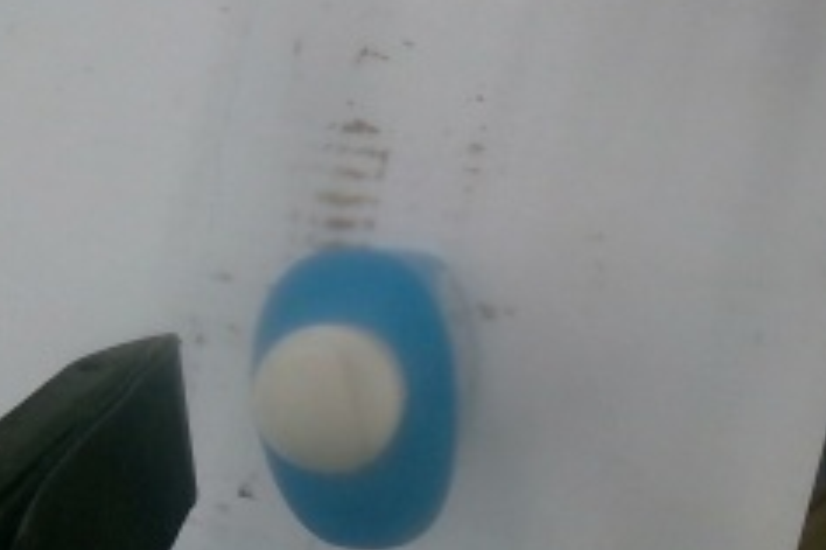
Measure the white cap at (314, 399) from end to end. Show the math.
Real size ~ 3.3 cm
Endpoints: (253, 399), (404, 399)
Size in the image = 404 - 253 = 151 px
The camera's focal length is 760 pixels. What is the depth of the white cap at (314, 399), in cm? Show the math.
Distance = focal length * real size / size in the image = 760 * 3.3 / 151 = 16.6 cm
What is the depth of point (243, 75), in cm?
35.5
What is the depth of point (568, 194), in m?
0.347
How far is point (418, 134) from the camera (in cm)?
35.0
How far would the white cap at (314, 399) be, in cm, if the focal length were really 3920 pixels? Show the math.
Distance = focal length * real size / size in the image = 3920 * 3.3 / 151 = 85.7 cm
